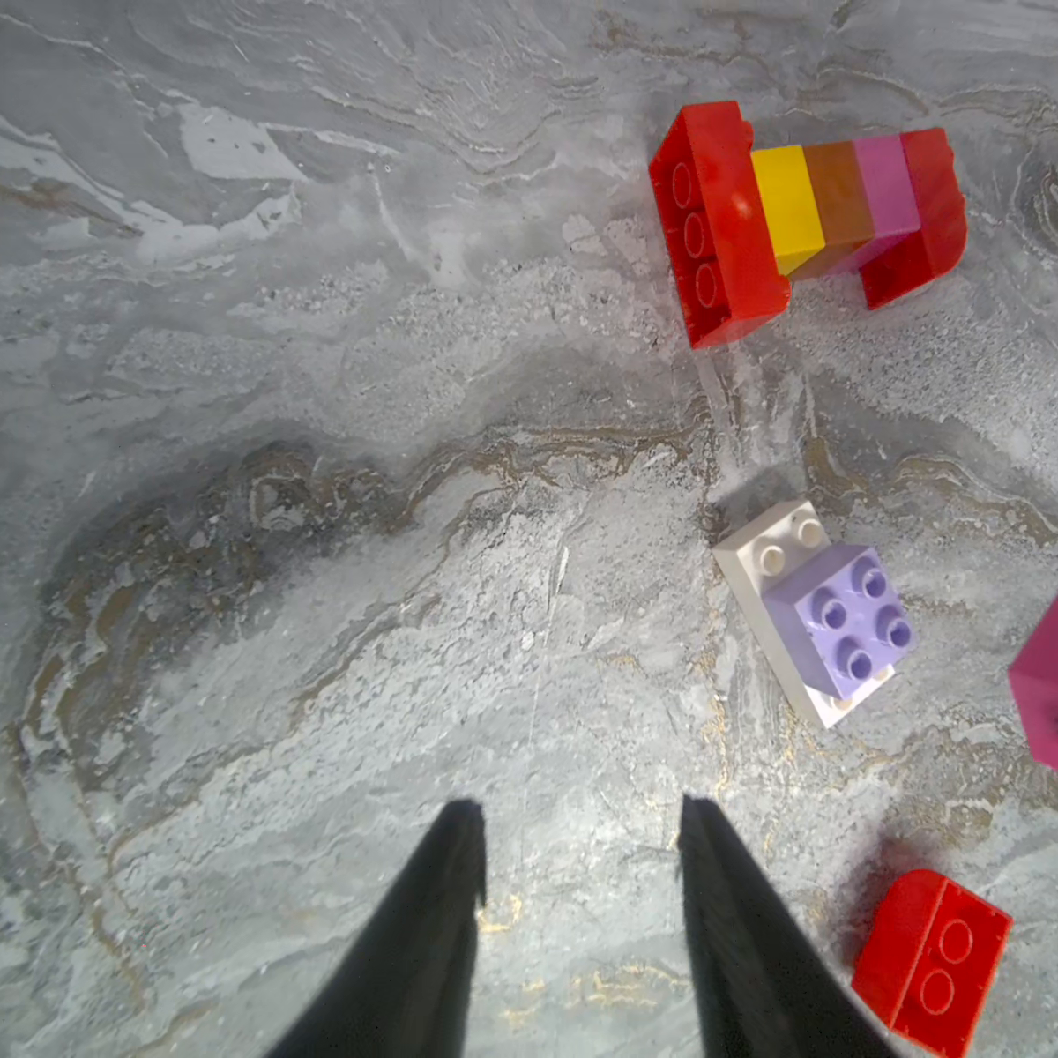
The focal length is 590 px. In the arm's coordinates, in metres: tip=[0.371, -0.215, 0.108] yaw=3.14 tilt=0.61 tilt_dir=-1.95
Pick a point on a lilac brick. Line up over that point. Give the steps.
Lilac brick: at (845, 622)
Where the gripper would land: (511, 700)
Offset right in the image: about 0.096 m
Offset up in the image: about 0.023 m
Image right, in the arm's axes = (cos(yaw), sin(yaw)) = (cos(3.14), sin(3.14)) = (-1.000, 0.002)
Image up, in the arm's axes = (-sin(yaw), cos(yaw)) = (-0.002, -1.000)
Move = offset right * image right + offset up * image up = 0.096 * (-1.000, 0.002) + 0.023 * (-0.002, -1.000) = (-0.096, -0.023) m
New position = tip + move = (0.371, -0.215) + (-0.096, -0.023) = (0.275, -0.238) m
Length of the move = sqrt((-0.096)^2 + (-0.023)^2) = 0.099 m
Already lined up (within 0.02 m)? 0.099 >= 0.02, so no
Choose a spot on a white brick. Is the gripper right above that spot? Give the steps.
White brick: at (768, 549)
Where the gripper would land: (511, 700)
Offset right in the image: about 0.080 m
Offset up in the image: about 0.044 m
Image right, in the arm's axes = (cos(yaw), sin(yaw)) = (cos(3.14), sin(3.14)) = (-1.000, 0.002)
Image up, in the arm's axes = (-sin(yaw), cos(yaw)) = (-0.002, -1.000)
Move = offset right * image right + offset up * image up = 0.080 * (-1.000, 0.002) + 0.044 * (-0.002, -1.000) = (-0.080, -0.044) m
New position = tip + move = (0.371, -0.215) + (-0.080, -0.044) = (0.291, -0.259) m
Length of the move = sqrt((-0.080)^2 + (-0.044)^2) = 0.091 m
Lined up (within 0.02 m)? 0.091 >= 0.02, so no
